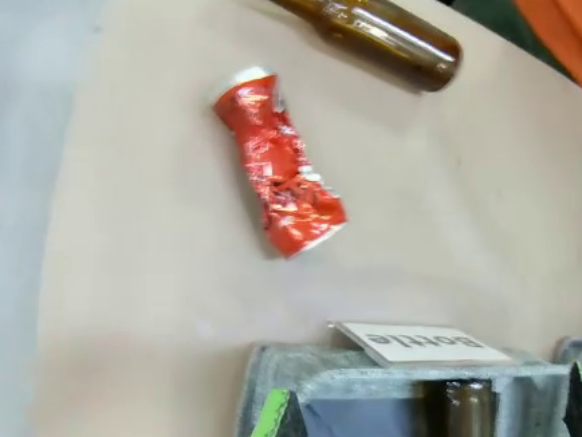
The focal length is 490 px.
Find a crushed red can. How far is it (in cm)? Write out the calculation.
Position in the image: (302, 213)
Edge pixels: (233, 78), (316, 243)
Apparent size = √((316 − 233)² + (243 − 78)²) = 185 px
Real size ≈ 11.9 cm
Distance = focal length × real size / apparent size = 490 × 11.9 / 185 = 31.5 cm
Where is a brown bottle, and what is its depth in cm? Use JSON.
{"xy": [353, 18], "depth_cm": 34.0}
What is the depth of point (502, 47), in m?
0.480
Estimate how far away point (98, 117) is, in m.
0.282
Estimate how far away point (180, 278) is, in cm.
30.4
